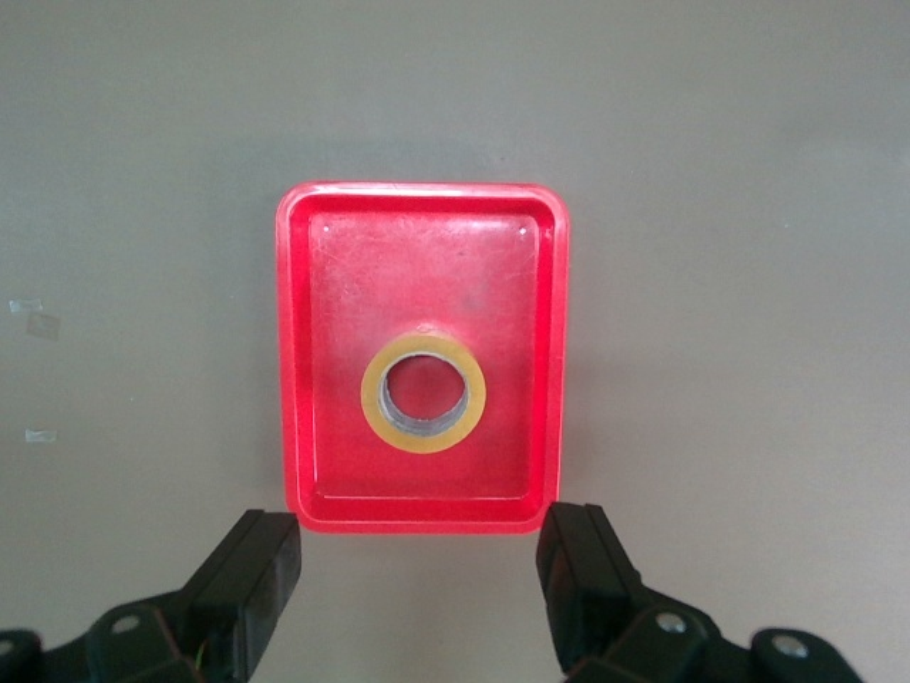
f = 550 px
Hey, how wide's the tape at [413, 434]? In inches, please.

About 4.4 in, judging by the image.

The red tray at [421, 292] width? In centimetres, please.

26.3 cm, roughly.

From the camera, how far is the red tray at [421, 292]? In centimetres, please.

Approximately 53.0 cm.

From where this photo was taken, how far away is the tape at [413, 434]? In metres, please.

It's roughly 0.507 m from the lens.

